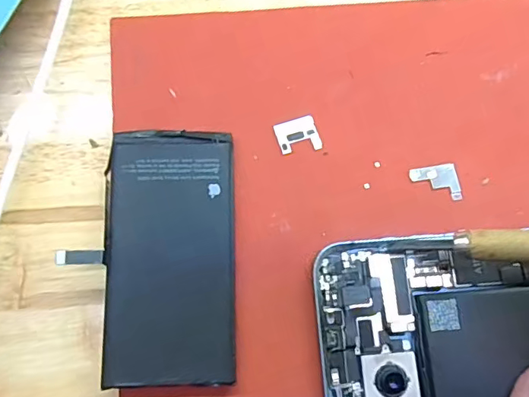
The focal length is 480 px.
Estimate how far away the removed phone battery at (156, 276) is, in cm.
18.5
